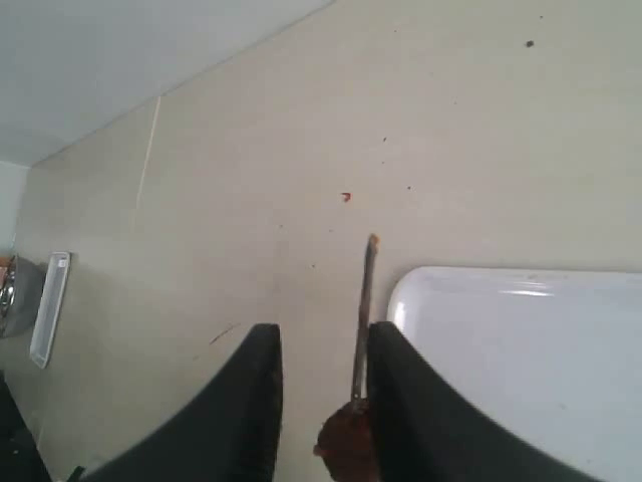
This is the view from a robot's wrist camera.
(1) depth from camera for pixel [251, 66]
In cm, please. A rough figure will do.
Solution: 62 cm
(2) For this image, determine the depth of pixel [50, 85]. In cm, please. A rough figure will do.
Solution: 91 cm
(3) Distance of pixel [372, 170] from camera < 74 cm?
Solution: yes
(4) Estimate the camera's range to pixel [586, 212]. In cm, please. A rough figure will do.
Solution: 26 cm
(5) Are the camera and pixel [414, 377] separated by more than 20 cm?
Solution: no
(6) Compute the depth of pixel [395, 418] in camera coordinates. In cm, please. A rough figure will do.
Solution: 9 cm
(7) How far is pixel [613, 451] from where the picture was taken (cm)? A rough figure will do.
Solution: 23 cm
